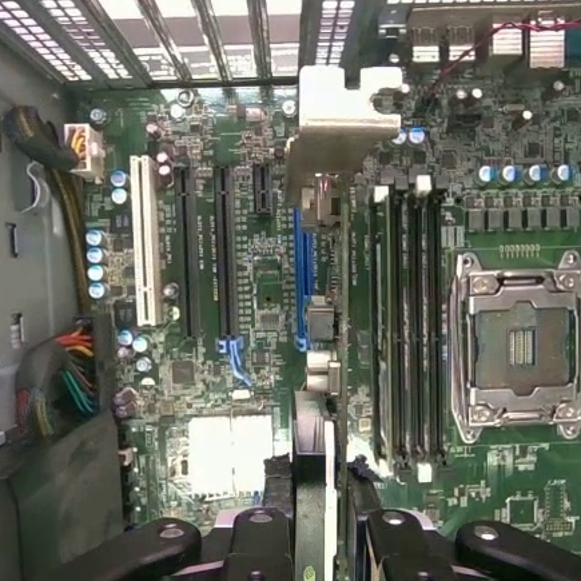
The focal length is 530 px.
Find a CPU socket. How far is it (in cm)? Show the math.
Pixel: (521, 321)
Opposite edges: (519, 271), (521, 424)
Apparent span = √((521 - 519)² + (424 - 271)²) = 153 px
Actual span ≈ 8.2 cm
Depth = focal length × actual span / apparent span = 530 × 8.2 / 153 = 28.4 cm
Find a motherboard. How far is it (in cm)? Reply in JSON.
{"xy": [497, 366], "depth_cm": 28.1}
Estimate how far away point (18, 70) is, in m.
0.226
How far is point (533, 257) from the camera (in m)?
0.279
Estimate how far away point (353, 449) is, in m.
0.285
